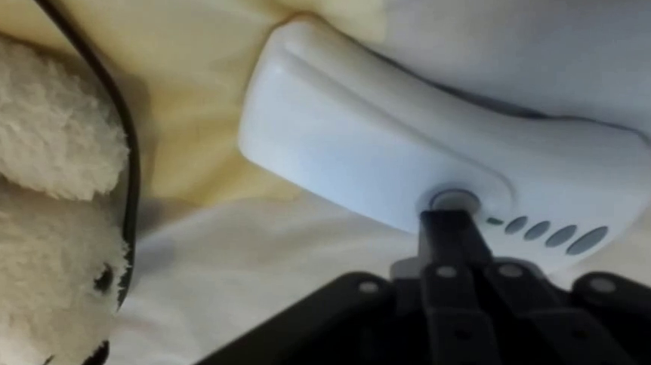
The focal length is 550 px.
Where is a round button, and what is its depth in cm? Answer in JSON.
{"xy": [455, 199], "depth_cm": 16.0}
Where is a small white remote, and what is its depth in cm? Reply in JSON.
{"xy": [344, 118], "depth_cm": 14.8}
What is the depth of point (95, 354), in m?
0.170
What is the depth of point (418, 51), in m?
0.148
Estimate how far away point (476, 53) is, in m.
0.148
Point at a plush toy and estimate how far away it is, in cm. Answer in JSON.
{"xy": [3, 216], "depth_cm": 14.7}
